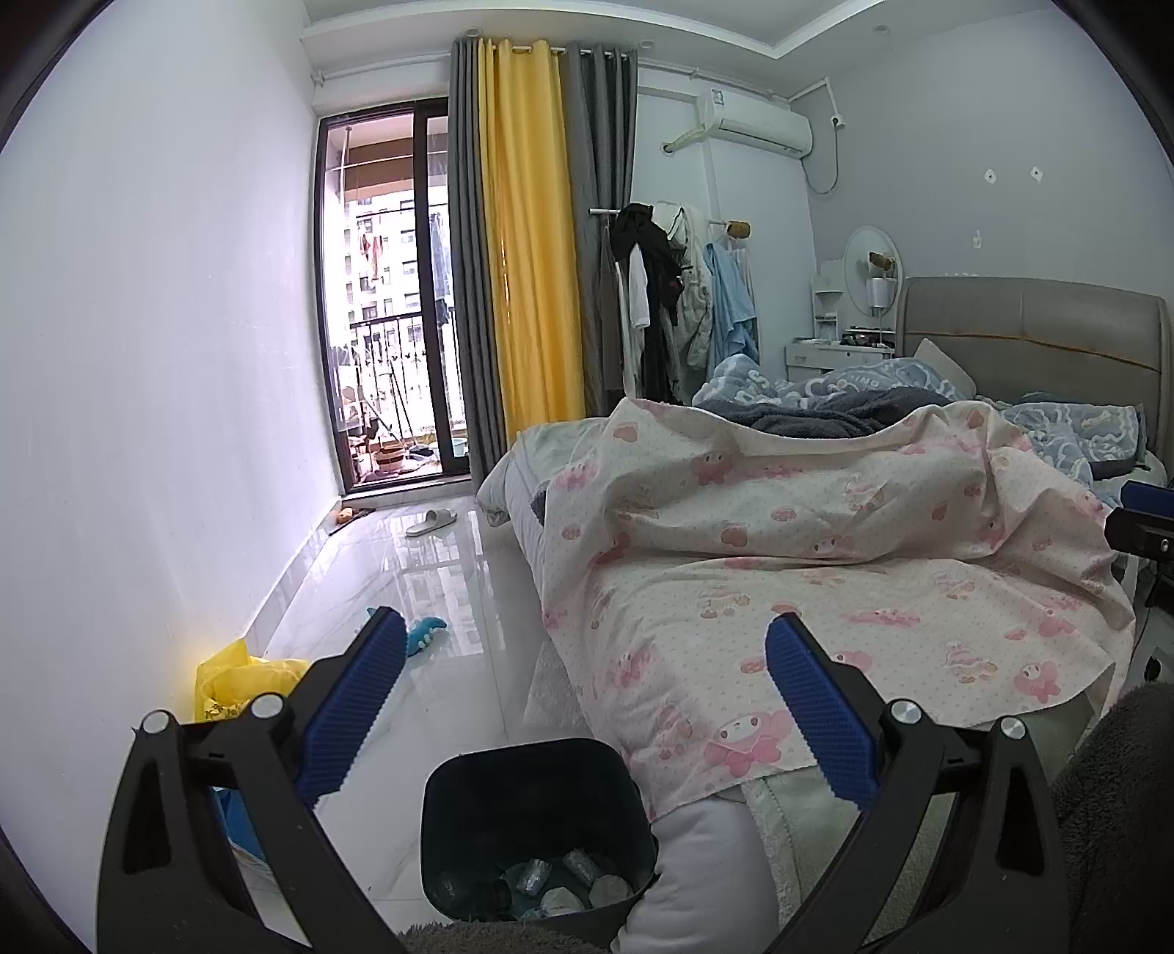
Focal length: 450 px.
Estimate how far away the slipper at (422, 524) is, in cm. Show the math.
True size ≈ 22.3 cm
Edges: (405, 532), (451, 511)
Apparent size = sqrt((451 - 405)^2 + (532 - 511)^2) = 51 px
Distance from the camera = focal length * true size / apparent size = 450 * 22.3 / 51 = 196.8 cm
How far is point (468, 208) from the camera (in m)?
1.74
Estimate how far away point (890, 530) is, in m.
0.44
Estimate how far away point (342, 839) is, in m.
0.51
